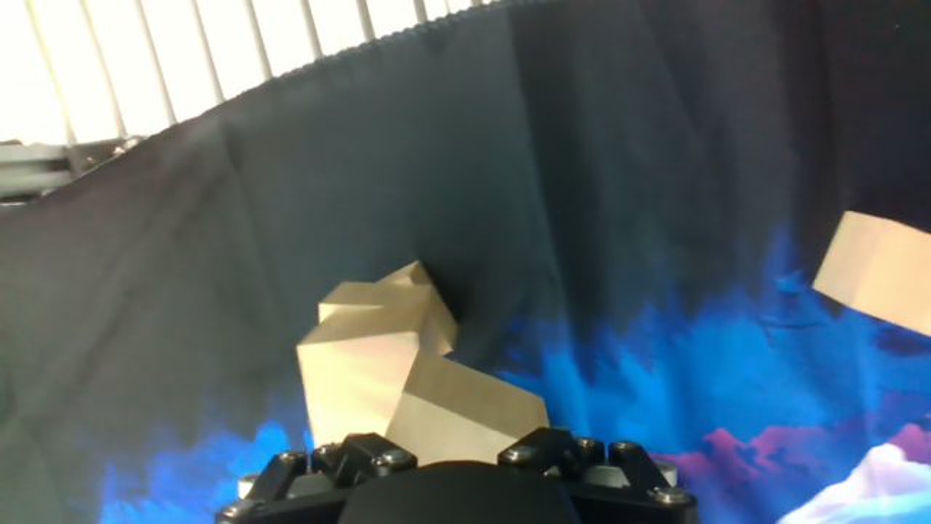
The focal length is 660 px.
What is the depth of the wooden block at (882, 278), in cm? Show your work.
Actual size: about 6.0 cm
Endpoints: (870, 313), (902, 224)
Apparent size = sqrt((902 - 870)^2 + (313 - 224)^2) = 95 px
Depth = focal length * actual size / apparent size = 660 * 6.0 / 95 = 41.7 cm
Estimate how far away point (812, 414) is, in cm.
50.0
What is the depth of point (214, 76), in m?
0.48
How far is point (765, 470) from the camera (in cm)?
50.9
